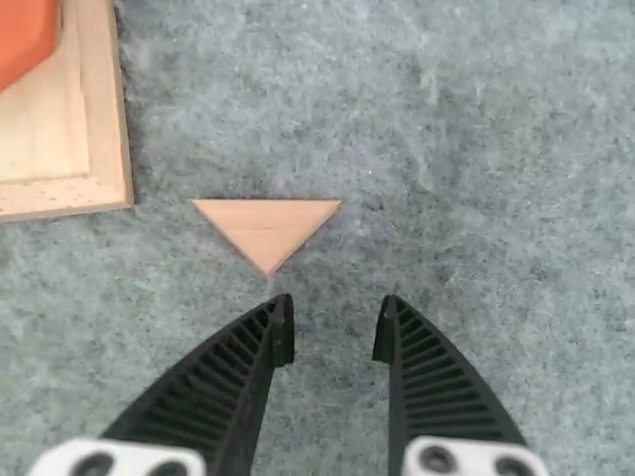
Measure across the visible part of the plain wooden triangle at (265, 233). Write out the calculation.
True size ≈ 2.4 cm
Opposite edges: (265, 273), (266, 199)
Size in the image = √((266 − 265)² + (273 − 199)²) = 74 px
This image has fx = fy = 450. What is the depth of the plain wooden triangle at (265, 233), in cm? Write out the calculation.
Distance from the camera = focal length × true size / size in the image = 450 × 2.4 / 74 = 14.6 cm
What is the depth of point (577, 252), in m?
0.17
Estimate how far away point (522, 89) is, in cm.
17.6
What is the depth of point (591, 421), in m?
0.16
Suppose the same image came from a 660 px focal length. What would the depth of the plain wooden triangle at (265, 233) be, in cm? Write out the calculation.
Distance from the camera = focal length × true size / size in the image = 660 × 2.4 / 74 = 21.4 cm
